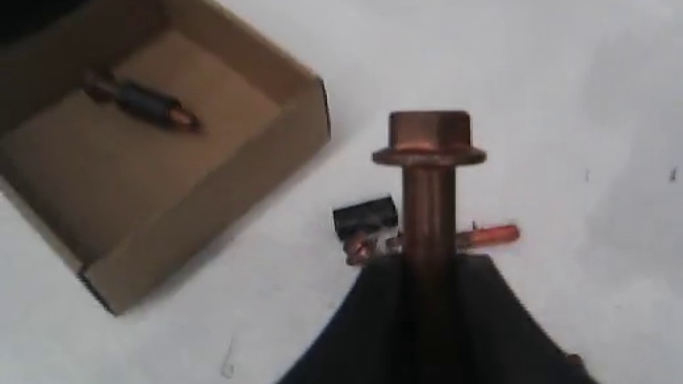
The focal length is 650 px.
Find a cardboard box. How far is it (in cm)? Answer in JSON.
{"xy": [309, 119], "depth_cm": 31.8}
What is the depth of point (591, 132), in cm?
34.7
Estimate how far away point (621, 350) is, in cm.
29.3
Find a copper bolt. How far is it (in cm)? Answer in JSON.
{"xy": [428, 182], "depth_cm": 10.7}
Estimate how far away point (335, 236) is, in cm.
32.1
